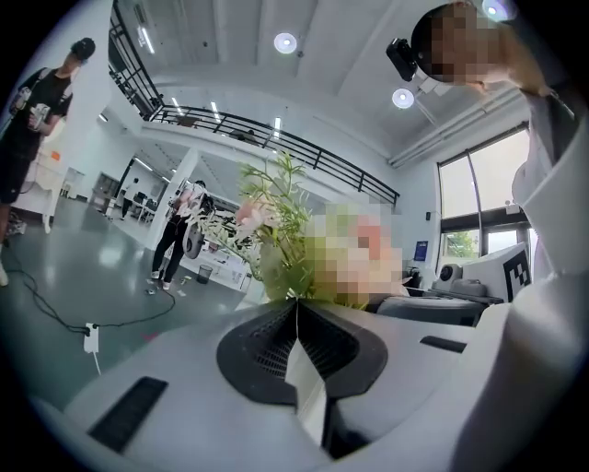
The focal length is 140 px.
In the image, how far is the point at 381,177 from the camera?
3.749 meters

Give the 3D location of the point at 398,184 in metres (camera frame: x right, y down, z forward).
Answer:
(3.299, -1.532, 3.767)

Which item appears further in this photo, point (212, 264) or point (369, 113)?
point (369, 113)

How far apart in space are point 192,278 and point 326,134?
4898 mm

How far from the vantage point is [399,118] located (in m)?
3.019

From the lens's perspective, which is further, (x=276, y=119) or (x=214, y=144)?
(x=276, y=119)

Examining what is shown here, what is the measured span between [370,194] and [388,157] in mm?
1991

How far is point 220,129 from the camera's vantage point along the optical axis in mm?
2864

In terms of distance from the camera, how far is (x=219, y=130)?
2744mm

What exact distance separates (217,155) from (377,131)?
16.306 feet

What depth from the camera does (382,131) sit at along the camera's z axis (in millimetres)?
3757

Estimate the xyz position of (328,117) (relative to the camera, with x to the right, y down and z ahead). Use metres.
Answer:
(0.966, -3.522, 3.501)

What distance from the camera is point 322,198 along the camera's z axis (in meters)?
2.994

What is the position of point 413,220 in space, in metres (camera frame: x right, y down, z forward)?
(2.959, -0.291, 2.904)

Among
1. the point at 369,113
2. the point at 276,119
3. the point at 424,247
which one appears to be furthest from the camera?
the point at 276,119

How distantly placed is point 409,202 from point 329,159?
2.530 meters

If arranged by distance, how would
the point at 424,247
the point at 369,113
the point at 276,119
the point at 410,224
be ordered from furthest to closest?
the point at 276,119 → the point at 369,113 → the point at 410,224 → the point at 424,247

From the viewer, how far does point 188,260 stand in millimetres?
2646

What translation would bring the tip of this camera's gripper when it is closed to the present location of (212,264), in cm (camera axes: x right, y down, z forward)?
(-177.4, 61.3, 250.5)

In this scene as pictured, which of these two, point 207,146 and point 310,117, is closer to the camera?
point 207,146

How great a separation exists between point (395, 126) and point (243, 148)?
15.834 feet

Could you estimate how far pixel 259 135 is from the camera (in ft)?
10.305

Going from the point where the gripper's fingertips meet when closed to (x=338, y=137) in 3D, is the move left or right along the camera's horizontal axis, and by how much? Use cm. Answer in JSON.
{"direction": "right", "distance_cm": 125.6}

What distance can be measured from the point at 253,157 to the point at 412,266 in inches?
165.80

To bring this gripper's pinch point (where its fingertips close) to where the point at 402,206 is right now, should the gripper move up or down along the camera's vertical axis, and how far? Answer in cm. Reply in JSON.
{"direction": "up", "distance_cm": 81.4}

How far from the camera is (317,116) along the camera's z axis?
3.453 meters

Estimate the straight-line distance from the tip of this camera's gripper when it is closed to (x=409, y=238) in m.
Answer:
3.922
